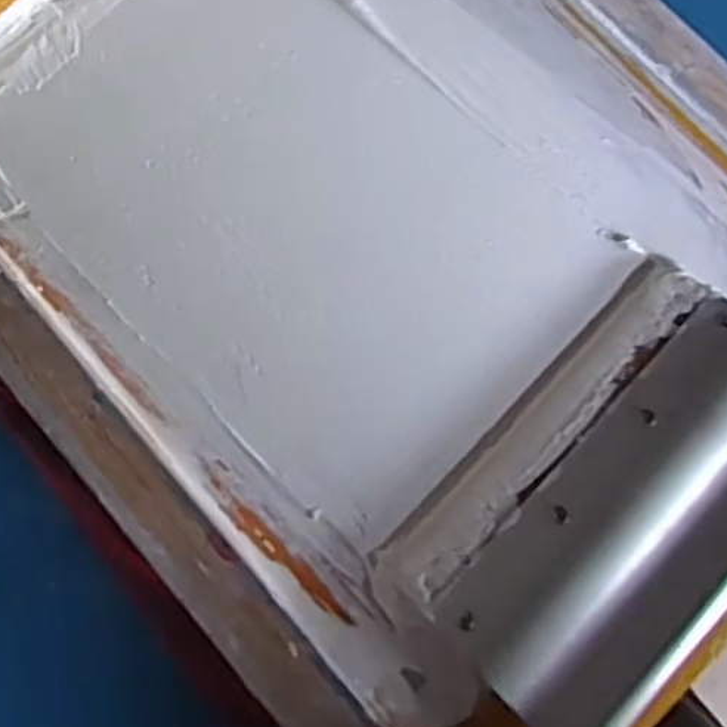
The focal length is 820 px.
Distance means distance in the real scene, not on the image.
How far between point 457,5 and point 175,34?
7.57 inches

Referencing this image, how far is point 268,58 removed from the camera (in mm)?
517

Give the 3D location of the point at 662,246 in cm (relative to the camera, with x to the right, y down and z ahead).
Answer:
(18.8, -8.0, 53.4)

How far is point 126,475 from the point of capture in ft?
1.573

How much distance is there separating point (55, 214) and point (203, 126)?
112 mm

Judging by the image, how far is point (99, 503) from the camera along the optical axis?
0.484 m

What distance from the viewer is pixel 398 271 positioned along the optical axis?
535 mm

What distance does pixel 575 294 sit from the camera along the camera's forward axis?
1.737 feet

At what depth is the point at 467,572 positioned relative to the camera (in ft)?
1.638

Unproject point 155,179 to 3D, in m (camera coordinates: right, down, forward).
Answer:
(-0.137, -0.122, 0.514)

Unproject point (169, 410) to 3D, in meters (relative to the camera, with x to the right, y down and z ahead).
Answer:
(-0.122, 0.024, 0.515)

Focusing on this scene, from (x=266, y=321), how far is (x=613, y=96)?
0.896 ft

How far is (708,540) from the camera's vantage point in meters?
0.492

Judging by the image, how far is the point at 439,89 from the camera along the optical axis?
523 millimetres

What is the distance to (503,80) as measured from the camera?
52.8cm
